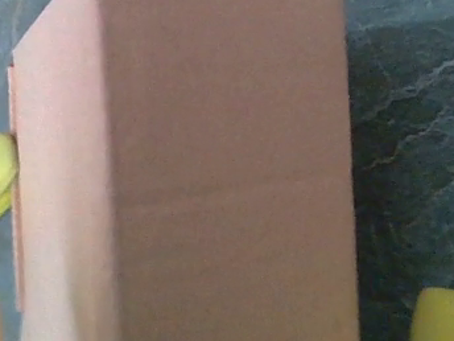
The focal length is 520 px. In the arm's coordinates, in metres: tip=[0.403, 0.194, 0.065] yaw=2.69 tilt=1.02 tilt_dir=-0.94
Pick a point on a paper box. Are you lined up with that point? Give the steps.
Paper box: at (188, 257)
Spot straight below the gripper: (368, 264)
Offset right in the image ≈ 0.018 m, after correcting for the viewing angle (in raw pixels, the point is left of the landing spot)
Offset up in the image ≈ 0.018 m
Image right, in the arm's axes = (cos(yaw), sin(yaw)) = (cos(2.69), sin(2.69)) = (-0.900, 0.436)
Image up, in the arm's axes = (-sin(yaw), cos(yaw)) = (-0.436, -0.900)
Move = offset right × image right + offset up × image up = 0.018 × (-0.900, 0.436) + 0.018 × (-0.436, -0.900) = (-0.024, -0.008) m
Goal = tip + move = (0.403, 0.194) + (-0.024, -0.008) = (0.379, 0.186) m
Distance to move = √((-0.024)² + (-0.008)²) = 0.025 m
Lined up (within 0.02 m)? 0.025 ≥ 0.02, so no
